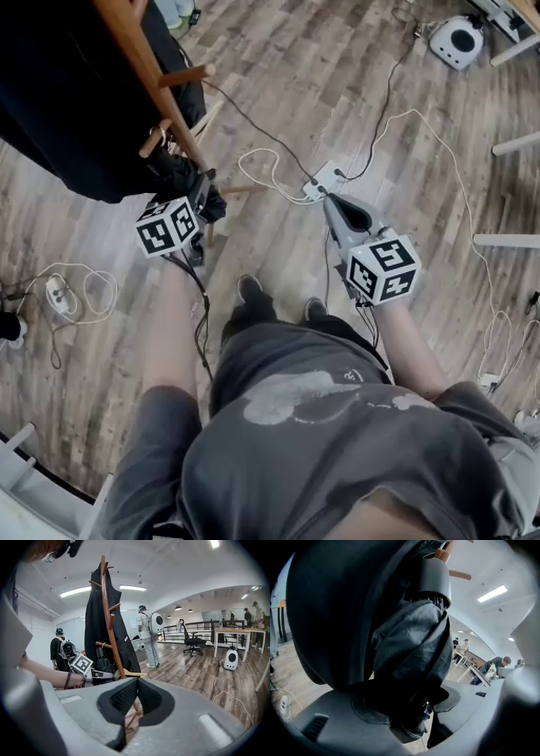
Q: Please tell me the depth of the stand at (110, 637) as seen from the camera. Report lengths in feet.
A: That's 1.1 feet.
Q: Out of point (112, 599) and point (142, 599), which is closer in?
A: Point (112, 599).
Q: Estimate depth: point (109, 646). Report lengths in feet.
A: Somewhere near 1.1 feet.
Q: Point (115, 646) nearer to the lens than point (157, 608)?
A: Yep.
Q: Give me the depth of point (123, 616). Report lengths in feet.
A: That's 11.2 feet.
Q: How far does point (171, 641) lie from the point of view of this shot in feet?
A: Roughly 11.7 feet.
